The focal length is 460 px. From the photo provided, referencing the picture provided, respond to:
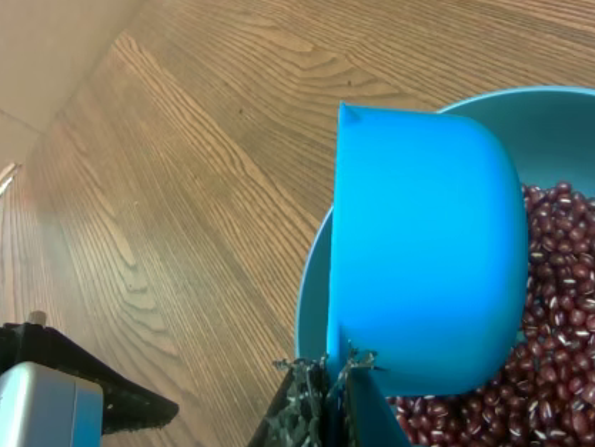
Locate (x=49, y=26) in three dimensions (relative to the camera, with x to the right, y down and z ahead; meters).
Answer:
(-0.387, -0.310, 0.756)

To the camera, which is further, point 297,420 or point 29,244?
point 29,244

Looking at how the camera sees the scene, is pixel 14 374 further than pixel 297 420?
Yes

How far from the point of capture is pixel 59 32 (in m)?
0.77

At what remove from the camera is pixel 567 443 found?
0.16 m

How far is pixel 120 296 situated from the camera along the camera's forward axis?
1.604 feet

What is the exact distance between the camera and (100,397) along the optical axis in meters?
0.14

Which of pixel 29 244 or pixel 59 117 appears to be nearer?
pixel 29 244

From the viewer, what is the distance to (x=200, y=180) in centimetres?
47.8

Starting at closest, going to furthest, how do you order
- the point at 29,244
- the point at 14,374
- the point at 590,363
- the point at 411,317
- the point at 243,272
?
the point at 411,317, the point at 14,374, the point at 590,363, the point at 243,272, the point at 29,244

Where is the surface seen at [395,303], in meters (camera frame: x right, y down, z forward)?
(0.021, 0.017, 0.097)

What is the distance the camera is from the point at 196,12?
64.1 cm

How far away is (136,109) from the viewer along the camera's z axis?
63.5 cm

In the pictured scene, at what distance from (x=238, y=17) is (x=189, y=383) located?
0.42m

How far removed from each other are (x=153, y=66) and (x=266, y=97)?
0.27 meters

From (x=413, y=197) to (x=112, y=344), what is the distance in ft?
1.43

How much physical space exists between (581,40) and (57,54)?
780mm

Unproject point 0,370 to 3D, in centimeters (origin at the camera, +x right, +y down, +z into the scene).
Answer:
(-7.3, 3.7, 12.3)

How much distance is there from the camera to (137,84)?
2.174 feet

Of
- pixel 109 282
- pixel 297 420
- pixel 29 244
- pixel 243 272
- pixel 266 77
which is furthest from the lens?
pixel 29 244

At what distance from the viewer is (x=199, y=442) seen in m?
0.35

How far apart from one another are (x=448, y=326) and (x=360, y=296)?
0.83 inches

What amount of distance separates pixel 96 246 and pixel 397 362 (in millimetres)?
522
